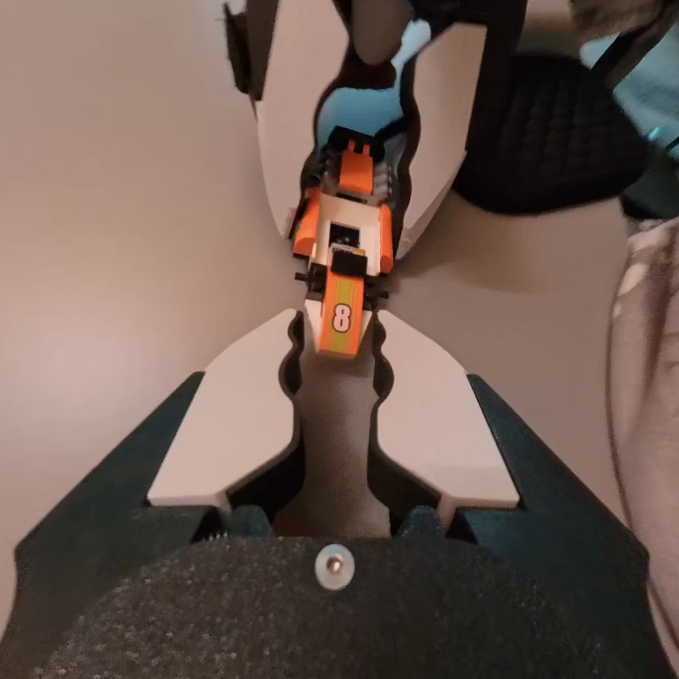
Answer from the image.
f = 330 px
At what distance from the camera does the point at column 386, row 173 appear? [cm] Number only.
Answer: 16.9
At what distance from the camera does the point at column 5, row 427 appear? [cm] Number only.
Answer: 12.6
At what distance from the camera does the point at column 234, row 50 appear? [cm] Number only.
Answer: 13.5
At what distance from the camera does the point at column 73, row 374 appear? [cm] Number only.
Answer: 13.7
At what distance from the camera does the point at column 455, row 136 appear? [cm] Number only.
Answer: 14.1
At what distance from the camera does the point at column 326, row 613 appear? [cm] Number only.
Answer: 4.5
